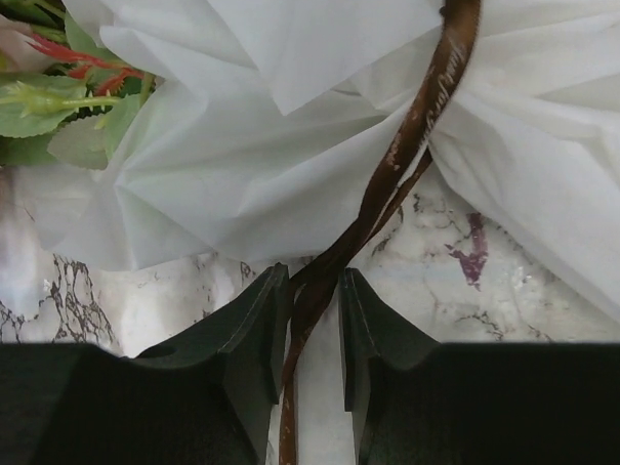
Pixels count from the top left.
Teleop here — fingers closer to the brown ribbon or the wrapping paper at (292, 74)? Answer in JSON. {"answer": "brown ribbon"}
